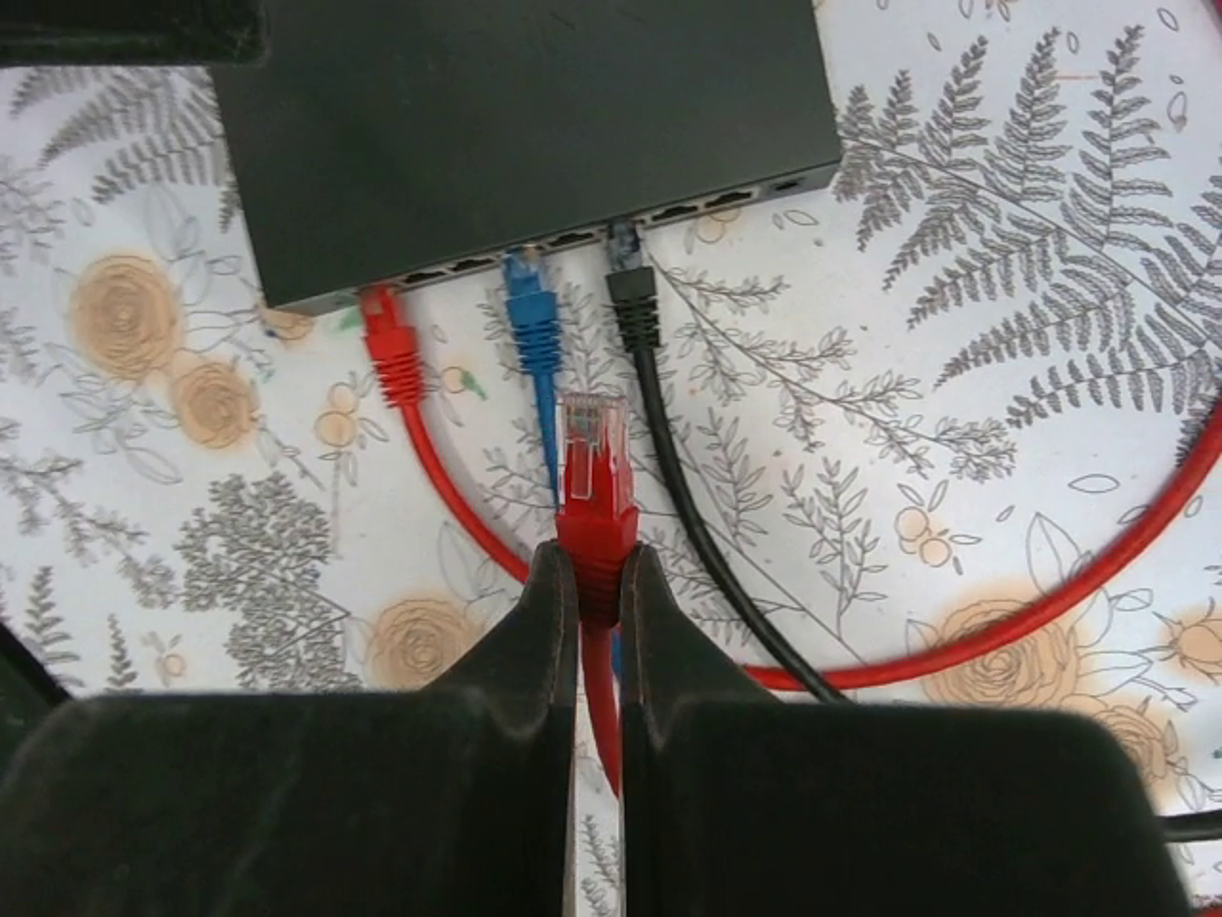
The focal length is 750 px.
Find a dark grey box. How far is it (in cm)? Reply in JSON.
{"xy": [413, 138], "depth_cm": 19.6}
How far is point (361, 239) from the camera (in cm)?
20.1
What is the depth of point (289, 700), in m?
0.04
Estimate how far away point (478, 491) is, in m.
0.23
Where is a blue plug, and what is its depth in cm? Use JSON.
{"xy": [531, 306], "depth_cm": 20.5}
